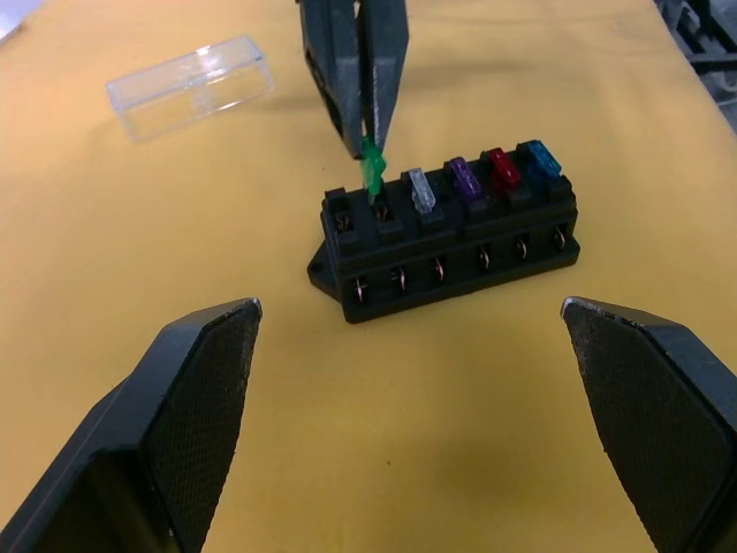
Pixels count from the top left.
**Question:** Depth reading at point (x=717, y=396)? Reply in plain English.
**Answer:** It's about 0.061 m away.

**Question:** Can you tell how far point (x=627, y=126) is from the camera? Reply in plain English.
**Answer:** Its depth is about 0.225 m.

**Question:** Given point (x=690, y=105) and point (x=205, y=436), return the one closer to the camera. Reply in plain English.
**Answer:** Point (x=205, y=436) is nearer.

